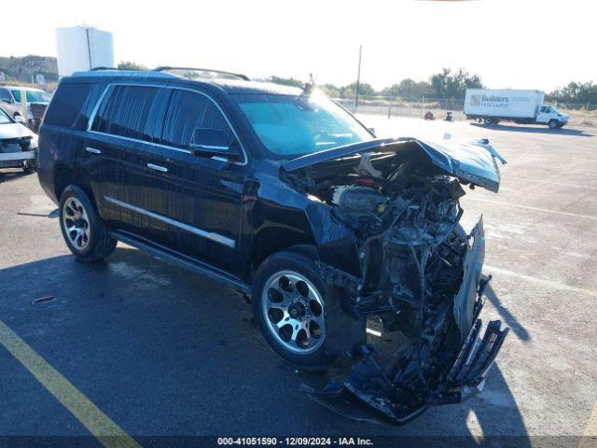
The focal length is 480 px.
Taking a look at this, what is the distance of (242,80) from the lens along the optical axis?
486cm

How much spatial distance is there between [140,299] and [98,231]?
1136mm

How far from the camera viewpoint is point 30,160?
10766 mm

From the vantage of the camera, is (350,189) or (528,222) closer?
(350,189)

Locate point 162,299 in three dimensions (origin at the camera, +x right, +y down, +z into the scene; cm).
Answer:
(-133, 74, 471)

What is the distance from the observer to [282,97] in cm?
455

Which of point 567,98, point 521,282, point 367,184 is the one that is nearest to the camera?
point 367,184

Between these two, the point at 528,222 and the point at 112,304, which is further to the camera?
the point at 528,222

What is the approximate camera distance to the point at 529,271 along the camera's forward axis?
576cm

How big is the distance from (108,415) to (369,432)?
1652 mm

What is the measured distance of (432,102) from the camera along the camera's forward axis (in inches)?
2215

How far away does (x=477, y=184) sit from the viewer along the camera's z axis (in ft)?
10.5

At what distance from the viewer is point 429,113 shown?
147 ft

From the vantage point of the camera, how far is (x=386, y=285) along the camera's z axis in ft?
10.6

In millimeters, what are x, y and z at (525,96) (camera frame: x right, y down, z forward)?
(19443, -10899, 41000)

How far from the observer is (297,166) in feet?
11.2

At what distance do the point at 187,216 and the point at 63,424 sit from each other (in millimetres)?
1916

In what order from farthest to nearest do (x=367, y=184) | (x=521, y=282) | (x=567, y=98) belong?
(x=567, y=98) > (x=521, y=282) > (x=367, y=184)

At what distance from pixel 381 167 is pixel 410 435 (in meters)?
1.82

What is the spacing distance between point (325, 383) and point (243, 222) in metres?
1.37

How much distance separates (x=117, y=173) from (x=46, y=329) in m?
1.66

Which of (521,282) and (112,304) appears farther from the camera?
(521,282)

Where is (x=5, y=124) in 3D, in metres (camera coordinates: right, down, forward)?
(-6.65, -2.25, 10.85)
